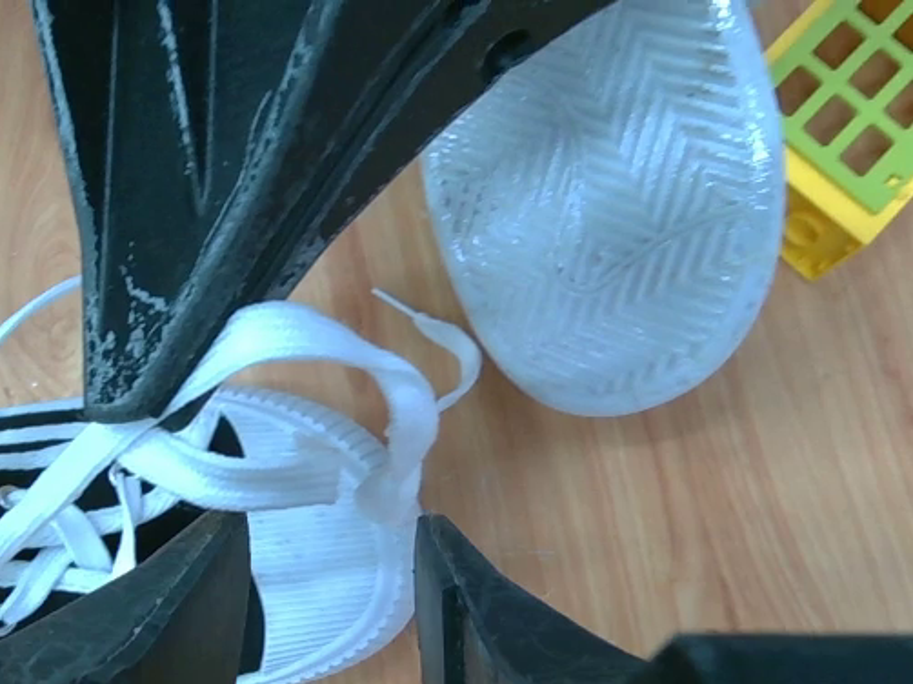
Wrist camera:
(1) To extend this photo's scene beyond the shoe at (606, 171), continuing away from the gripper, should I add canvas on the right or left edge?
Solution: right
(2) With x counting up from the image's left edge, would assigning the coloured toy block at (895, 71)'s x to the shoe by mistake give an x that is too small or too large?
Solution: too large
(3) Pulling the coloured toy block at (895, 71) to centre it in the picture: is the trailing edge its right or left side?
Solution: right
